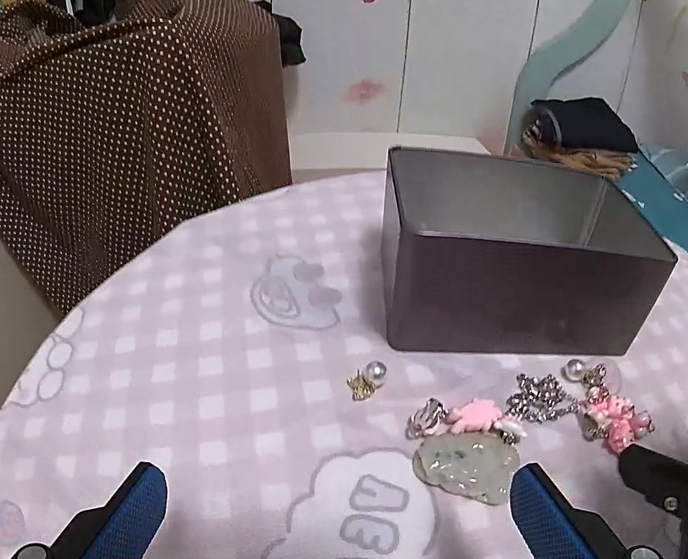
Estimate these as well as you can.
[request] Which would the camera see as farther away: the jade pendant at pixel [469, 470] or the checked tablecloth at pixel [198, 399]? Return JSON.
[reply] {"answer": "checked tablecloth"}
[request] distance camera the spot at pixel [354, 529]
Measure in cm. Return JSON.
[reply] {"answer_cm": 13.8}
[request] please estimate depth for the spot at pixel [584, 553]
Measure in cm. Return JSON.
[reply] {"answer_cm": 6.2}
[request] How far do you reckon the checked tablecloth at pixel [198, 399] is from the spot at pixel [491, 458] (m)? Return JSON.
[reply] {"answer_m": 0.131}
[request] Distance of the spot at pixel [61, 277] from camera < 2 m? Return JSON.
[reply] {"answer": true}
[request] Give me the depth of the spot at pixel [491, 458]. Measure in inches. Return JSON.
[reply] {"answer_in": 6.1}
